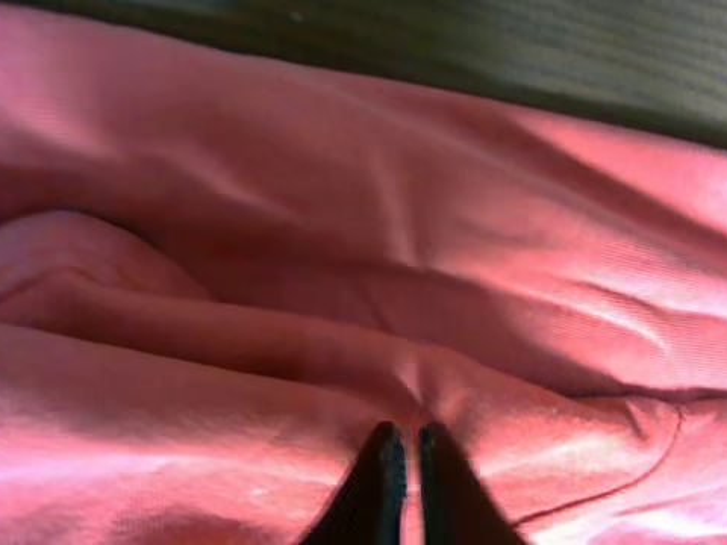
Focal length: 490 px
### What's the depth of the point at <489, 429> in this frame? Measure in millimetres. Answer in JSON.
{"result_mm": 110}

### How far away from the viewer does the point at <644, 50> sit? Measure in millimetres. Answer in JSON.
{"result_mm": 110}

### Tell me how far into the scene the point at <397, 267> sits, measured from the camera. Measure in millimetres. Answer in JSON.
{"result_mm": 120}

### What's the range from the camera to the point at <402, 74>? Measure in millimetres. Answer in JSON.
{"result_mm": 108}

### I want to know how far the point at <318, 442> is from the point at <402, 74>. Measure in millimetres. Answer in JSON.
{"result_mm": 80}

